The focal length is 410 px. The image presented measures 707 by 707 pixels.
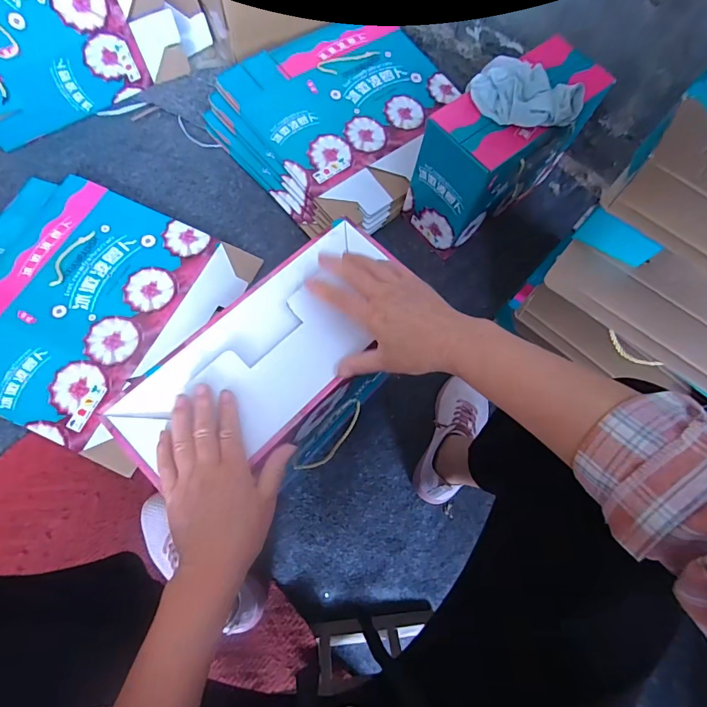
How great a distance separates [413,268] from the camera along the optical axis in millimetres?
903

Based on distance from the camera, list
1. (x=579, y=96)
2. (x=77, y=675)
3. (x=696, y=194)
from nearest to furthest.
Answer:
(x=77, y=675) < (x=696, y=194) < (x=579, y=96)

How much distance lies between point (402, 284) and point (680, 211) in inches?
12.22

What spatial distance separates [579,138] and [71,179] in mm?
1143

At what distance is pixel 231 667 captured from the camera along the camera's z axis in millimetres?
597

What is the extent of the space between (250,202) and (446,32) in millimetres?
669

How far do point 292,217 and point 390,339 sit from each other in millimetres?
630

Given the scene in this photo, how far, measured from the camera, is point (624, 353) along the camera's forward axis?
0.56 meters

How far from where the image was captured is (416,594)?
0.67 m

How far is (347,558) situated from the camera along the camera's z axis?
67.6cm

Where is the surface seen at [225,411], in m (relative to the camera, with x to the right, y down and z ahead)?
(-0.117, 0.053, 0.374)

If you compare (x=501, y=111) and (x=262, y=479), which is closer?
(x=262, y=479)

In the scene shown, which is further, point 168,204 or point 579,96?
point 168,204

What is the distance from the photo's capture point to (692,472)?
0.22 metres

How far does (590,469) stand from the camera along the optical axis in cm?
25.5

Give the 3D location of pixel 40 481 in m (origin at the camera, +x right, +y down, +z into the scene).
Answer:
(-0.538, 0.219, 0.700)

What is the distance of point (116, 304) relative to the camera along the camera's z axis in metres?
0.79

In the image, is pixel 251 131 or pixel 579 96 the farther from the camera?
pixel 251 131

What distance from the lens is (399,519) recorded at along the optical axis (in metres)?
0.71

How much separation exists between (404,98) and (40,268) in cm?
87.7

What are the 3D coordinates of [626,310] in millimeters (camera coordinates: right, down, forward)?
(371, -59, 553)

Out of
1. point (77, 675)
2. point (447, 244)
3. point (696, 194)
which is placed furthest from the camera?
point (447, 244)

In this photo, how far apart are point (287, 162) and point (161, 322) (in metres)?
0.43
